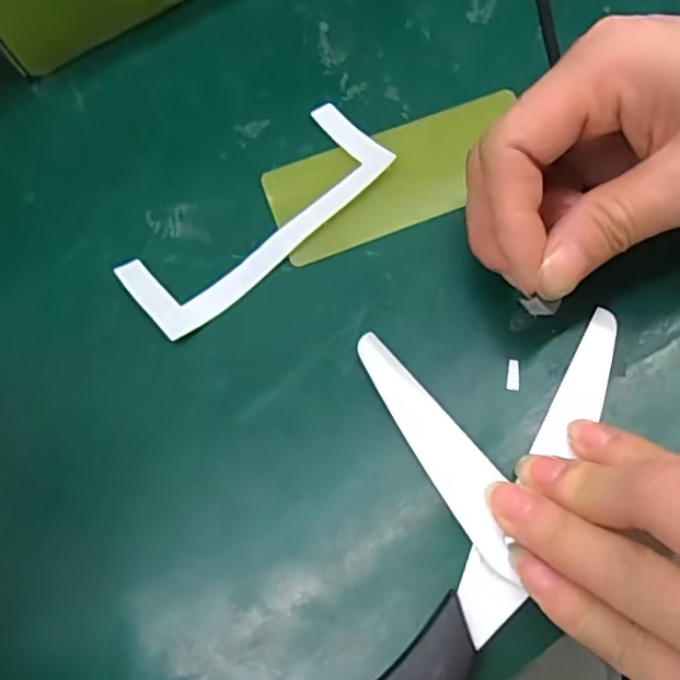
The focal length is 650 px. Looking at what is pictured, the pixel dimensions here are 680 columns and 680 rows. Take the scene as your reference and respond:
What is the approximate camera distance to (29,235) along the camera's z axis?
247mm

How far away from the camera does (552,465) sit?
0.572 ft

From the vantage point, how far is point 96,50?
272 mm

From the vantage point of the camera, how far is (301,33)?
26.3cm

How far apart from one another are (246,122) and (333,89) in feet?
0.113

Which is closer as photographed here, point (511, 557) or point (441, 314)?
point (511, 557)

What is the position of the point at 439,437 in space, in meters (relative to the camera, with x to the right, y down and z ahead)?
(0.030, 0.029, 0.189)

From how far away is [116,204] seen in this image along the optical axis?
0.246 m

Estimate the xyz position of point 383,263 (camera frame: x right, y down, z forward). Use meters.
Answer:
(0.016, -0.026, 0.219)

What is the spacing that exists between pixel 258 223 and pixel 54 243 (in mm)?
72

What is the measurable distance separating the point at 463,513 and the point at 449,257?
0.278 ft

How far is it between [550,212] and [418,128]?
0.070 meters

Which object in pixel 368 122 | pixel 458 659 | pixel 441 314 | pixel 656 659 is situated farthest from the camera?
pixel 368 122

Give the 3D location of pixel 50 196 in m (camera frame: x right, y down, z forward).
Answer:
(-0.101, -0.051, 0.253)

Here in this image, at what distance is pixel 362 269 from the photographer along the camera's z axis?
22.0cm

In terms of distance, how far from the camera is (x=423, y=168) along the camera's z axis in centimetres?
22.8

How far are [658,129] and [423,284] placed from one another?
85 mm

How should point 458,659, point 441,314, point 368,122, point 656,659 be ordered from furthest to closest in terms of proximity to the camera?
point 368,122 > point 441,314 > point 458,659 > point 656,659

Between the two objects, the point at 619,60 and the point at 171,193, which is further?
the point at 171,193

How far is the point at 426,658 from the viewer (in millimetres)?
164

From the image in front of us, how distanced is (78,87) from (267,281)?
0.117 metres

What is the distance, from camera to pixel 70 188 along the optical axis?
25.3 centimetres

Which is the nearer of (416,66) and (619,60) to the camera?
(619,60)
